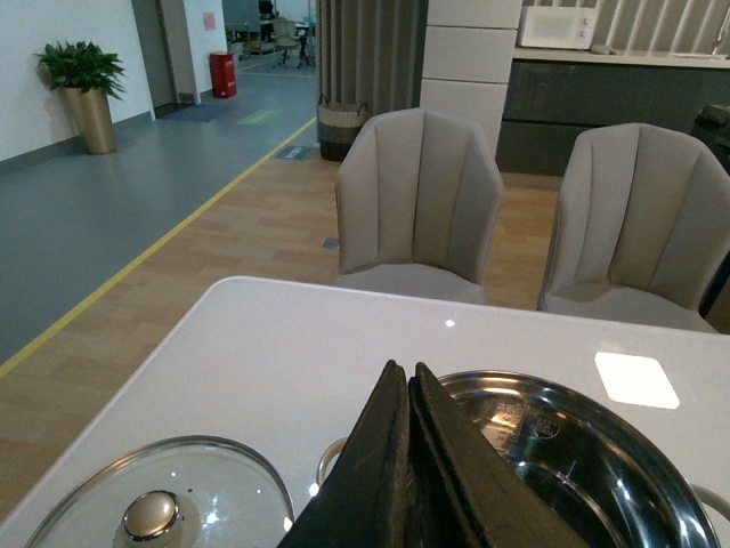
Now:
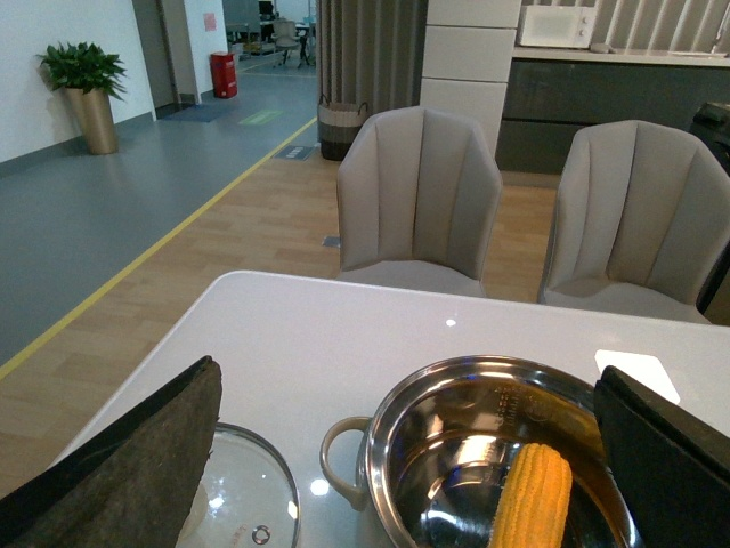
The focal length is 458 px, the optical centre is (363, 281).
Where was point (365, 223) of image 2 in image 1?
[364, 226]
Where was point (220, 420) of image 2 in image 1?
[213, 434]
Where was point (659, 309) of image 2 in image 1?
[662, 314]
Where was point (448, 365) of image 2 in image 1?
[451, 381]
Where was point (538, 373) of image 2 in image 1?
[546, 390]
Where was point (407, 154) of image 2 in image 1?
[407, 156]
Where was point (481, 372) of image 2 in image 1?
[485, 388]
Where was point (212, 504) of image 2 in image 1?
[205, 525]
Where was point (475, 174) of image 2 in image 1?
[475, 176]
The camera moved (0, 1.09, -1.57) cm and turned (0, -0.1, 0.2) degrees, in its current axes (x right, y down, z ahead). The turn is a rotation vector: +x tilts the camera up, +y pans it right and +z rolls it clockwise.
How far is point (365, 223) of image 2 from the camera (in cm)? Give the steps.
Match in image 1: (364, 226)
Lens distortion: small
With the camera's turn undone = (364, 226) rotated by (0, 0.1, -0.2) degrees = (365, 226)
Shift in y = 226 - 223 = 3 px, too small to triangulate
Depth ≈ 142.7 cm
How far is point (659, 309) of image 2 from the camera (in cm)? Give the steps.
Match in image 1: (662, 314)
Lens distortion: small
With the camera's turn undone = (662, 314) rotated by (0, 0.1, -0.2) degrees = (663, 313)
Shift in x = 663 - 659 = 4 px, too small to triangulate
Depth ≈ 130.1 cm
